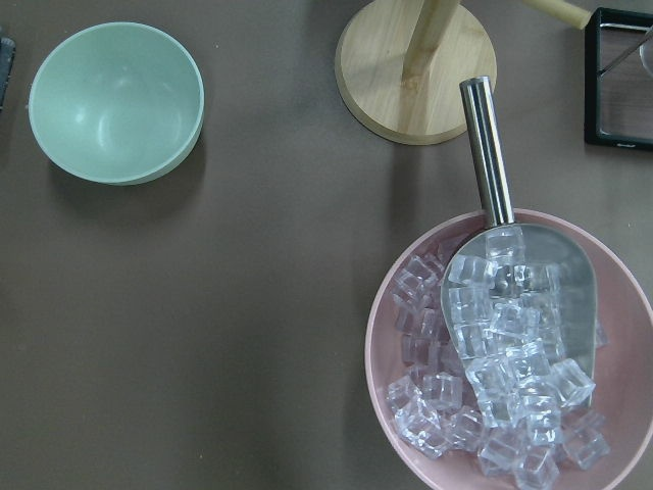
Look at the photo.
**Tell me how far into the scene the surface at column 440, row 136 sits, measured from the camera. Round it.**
17 in

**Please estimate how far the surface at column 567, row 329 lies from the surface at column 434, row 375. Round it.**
4 in

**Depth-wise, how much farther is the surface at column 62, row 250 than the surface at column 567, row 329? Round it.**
3 in

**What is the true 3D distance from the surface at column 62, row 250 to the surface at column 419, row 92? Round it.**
14 in

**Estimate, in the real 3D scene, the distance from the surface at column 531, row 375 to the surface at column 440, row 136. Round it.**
9 in

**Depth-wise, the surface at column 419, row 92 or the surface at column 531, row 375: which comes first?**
the surface at column 531, row 375

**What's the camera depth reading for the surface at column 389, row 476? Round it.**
15 in

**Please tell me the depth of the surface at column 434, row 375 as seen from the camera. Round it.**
14 in

